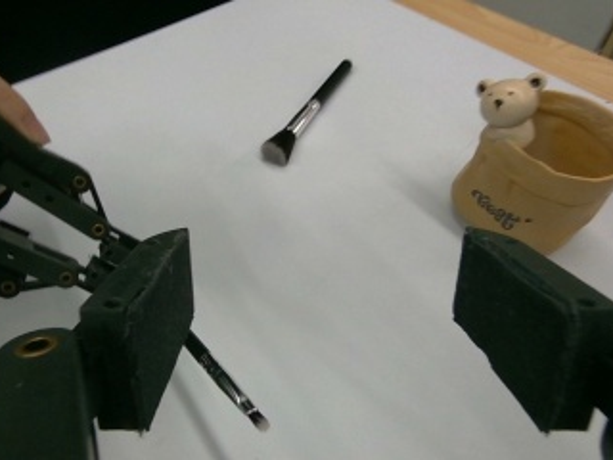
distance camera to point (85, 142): 370 mm.
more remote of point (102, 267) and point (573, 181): Point (573, 181).
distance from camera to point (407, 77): 403 mm.
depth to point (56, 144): 371 mm.
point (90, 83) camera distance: 429 mm.
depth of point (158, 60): 449 mm.
